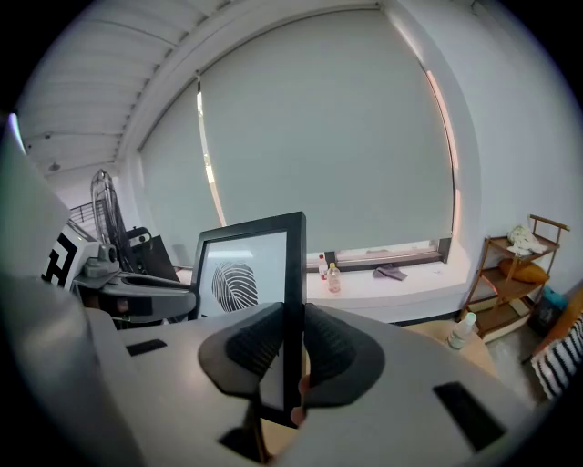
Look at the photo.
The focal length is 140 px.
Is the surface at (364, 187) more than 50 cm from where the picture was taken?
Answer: Yes.
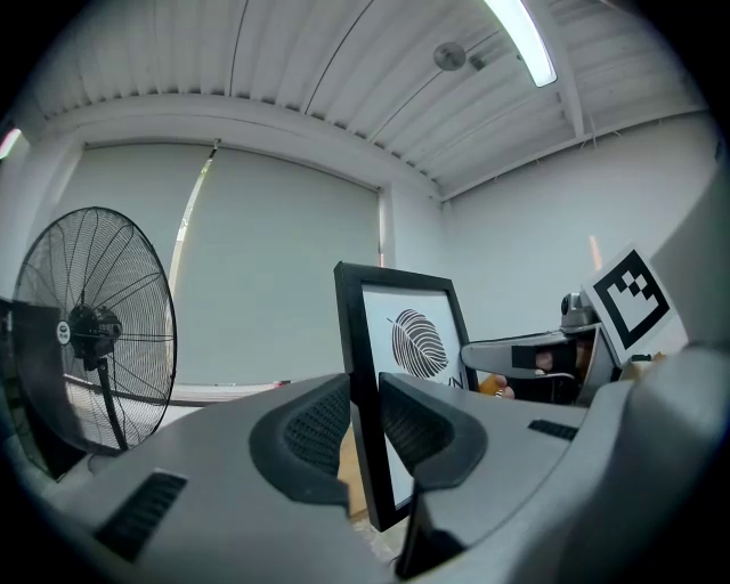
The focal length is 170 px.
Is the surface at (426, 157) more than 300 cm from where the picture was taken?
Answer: No.
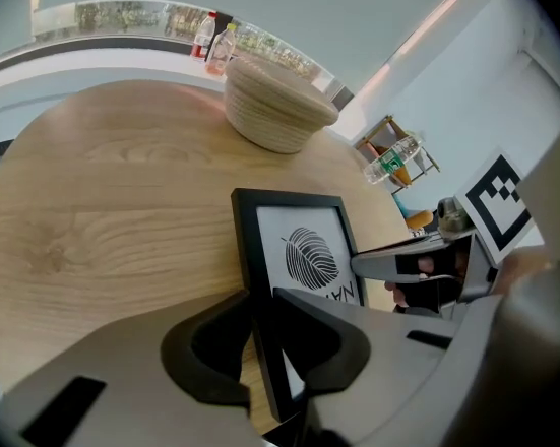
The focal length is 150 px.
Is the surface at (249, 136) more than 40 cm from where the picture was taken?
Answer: No.
